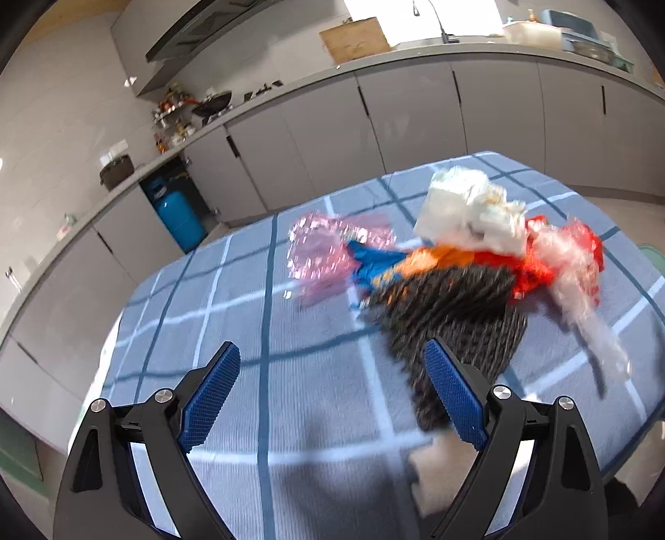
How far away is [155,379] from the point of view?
273mm

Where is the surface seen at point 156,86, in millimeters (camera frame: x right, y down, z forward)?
(-1585, -1670, 1478)

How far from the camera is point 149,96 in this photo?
1489mm

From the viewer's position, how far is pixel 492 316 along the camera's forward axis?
0.166 meters

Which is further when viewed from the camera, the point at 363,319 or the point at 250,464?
the point at 363,319

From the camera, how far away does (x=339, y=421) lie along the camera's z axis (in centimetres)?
18.2

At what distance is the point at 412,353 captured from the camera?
17.7cm

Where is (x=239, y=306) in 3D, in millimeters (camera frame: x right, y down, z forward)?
(-125, 49, 333)

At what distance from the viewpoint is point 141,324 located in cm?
39.4

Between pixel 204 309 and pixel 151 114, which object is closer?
pixel 204 309

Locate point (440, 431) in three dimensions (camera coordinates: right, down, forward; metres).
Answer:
(0.077, 0.113, 0.145)

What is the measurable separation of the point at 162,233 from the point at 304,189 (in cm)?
94.7

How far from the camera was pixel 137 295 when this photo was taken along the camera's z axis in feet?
1.644

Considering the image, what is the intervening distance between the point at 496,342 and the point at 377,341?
107 mm

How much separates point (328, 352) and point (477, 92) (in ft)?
3.867

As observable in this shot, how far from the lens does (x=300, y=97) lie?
1.048 m

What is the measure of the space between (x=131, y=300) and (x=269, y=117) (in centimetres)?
111.7

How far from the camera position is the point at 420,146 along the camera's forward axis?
3.515 feet

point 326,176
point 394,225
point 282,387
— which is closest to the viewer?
point 282,387

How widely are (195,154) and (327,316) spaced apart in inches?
67.05

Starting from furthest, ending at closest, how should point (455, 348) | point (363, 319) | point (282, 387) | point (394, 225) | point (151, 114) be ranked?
point (151, 114) → point (394, 225) → point (363, 319) → point (282, 387) → point (455, 348)

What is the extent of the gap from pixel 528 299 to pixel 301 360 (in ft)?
0.752

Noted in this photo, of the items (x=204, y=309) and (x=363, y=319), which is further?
(x=204, y=309)
